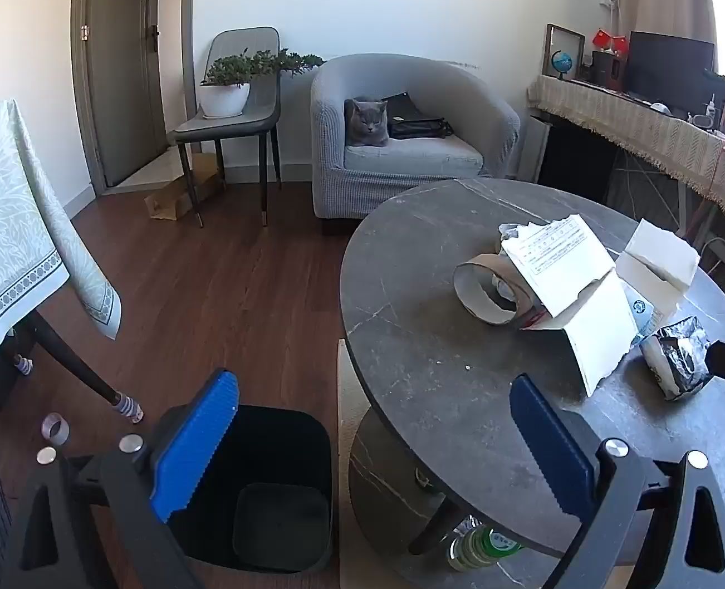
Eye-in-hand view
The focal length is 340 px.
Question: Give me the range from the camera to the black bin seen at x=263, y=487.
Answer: 58.3 centimetres

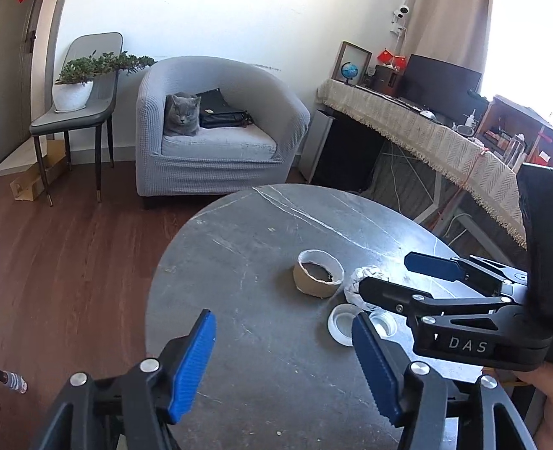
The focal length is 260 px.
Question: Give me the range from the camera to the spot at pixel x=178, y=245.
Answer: 24.6 centimetres

